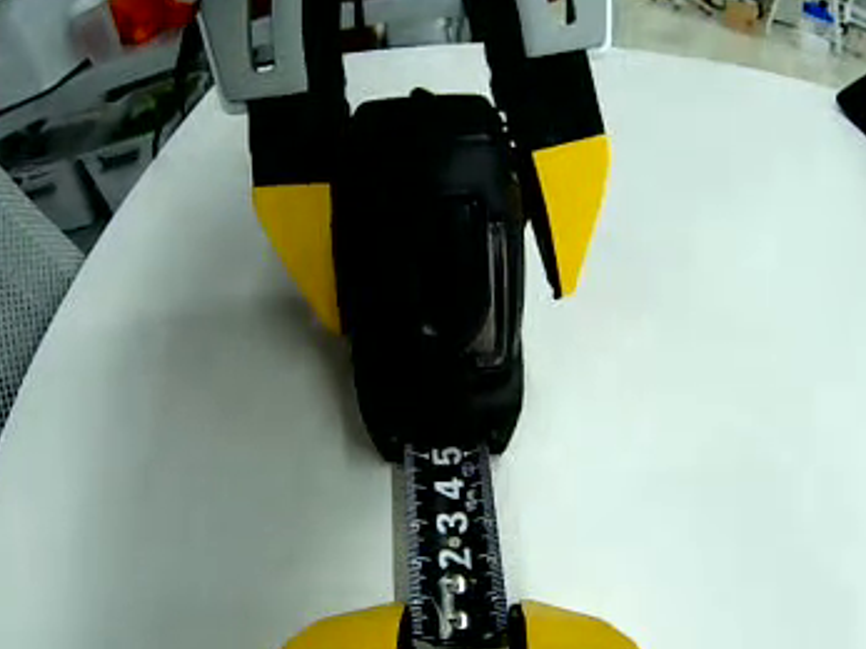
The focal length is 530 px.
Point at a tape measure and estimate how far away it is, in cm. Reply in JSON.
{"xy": [452, 542], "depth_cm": 12.8}
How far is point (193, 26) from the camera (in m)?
0.82
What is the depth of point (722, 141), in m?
0.31
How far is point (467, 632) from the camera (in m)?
0.11
